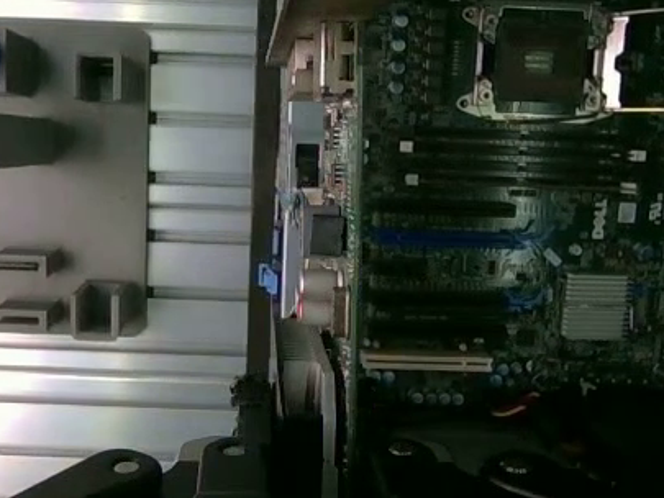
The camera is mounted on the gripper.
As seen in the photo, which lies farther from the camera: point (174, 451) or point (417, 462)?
point (174, 451)
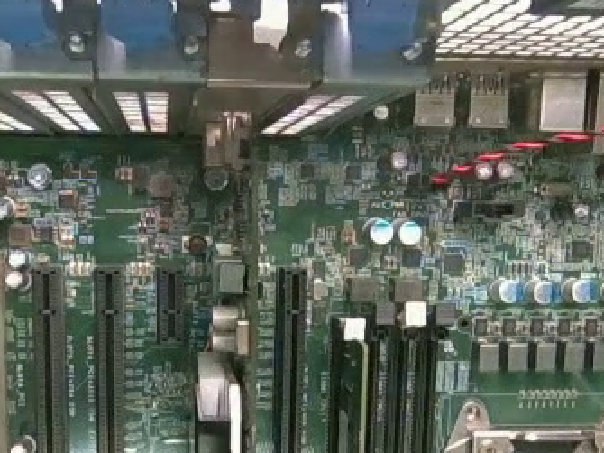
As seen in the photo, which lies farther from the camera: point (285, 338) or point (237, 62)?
point (285, 338)
